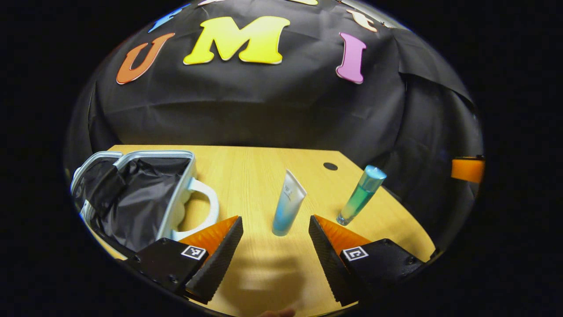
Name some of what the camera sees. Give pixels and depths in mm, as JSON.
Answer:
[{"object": "blue cap", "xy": [371, 178], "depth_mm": 173}, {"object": "white-to-blue squeeze tube", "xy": [288, 204], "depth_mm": 161}, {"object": "pale wooden table", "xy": [264, 162], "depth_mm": 421}]

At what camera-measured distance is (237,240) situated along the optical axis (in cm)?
11.6

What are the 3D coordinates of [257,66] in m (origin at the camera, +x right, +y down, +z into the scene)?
(-0.075, -0.345, 0.349)

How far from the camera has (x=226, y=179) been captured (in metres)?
0.32

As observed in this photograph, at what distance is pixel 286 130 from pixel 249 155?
172mm

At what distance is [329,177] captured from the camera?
402mm

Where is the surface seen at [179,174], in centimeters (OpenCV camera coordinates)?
(-24.3, 3.6, 27.4)

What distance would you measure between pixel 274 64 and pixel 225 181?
42.8 centimetres

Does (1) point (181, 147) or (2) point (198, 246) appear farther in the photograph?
(1) point (181, 147)

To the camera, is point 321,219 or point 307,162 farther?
point 307,162

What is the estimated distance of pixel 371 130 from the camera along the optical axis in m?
0.51

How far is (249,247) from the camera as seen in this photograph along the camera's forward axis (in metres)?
0.17

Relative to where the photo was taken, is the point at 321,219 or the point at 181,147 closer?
the point at 321,219

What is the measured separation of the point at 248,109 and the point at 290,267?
47.9 centimetres

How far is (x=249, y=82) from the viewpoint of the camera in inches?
14.76

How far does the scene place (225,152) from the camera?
0.44 metres

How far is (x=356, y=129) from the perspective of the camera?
0.54m

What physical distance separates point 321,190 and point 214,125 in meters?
0.41
